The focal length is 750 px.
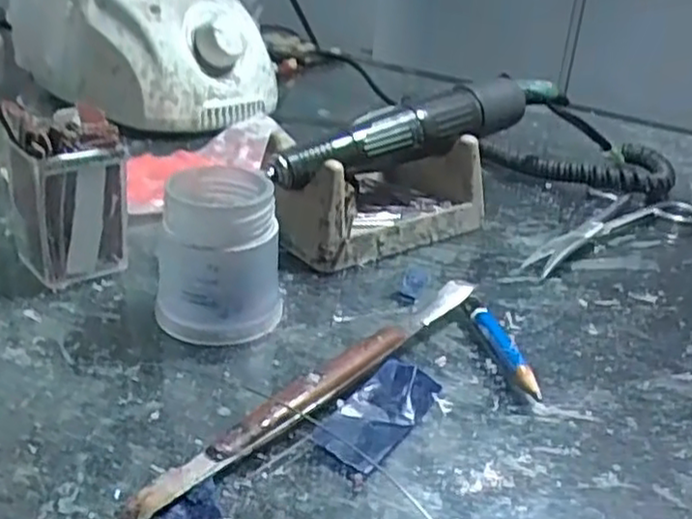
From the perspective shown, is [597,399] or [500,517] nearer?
[500,517]

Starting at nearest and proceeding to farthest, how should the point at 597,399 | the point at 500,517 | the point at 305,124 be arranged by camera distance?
the point at 500,517, the point at 597,399, the point at 305,124

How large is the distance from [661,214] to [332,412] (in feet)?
0.820

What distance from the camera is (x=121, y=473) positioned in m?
0.205

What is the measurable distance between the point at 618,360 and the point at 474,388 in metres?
0.061

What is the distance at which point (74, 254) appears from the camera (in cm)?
28.7

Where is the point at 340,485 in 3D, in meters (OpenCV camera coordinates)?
(-0.001, 0.062, 0.206)

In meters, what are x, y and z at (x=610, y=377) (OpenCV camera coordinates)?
(0.094, 0.042, 0.261)

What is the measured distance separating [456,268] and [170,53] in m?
0.217

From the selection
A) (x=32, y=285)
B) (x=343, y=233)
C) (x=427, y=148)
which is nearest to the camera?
(x=32, y=285)

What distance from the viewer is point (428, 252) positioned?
13.26 inches

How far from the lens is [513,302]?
0.303m

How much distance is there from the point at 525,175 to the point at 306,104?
208mm

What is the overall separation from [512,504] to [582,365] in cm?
7.8

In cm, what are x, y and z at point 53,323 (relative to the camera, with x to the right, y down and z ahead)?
(-10.1, 2.2, 26.6)

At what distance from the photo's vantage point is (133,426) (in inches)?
8.76

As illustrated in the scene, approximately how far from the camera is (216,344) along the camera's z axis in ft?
0.852

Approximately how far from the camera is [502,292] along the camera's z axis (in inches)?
12.26

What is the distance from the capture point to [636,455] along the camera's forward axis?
226 millimetres

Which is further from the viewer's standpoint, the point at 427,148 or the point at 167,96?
the point at 167,96

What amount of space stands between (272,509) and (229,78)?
0.308 meters

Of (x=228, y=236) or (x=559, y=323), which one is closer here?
(x=228, y=236)

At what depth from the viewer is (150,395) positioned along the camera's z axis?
234 millimetres
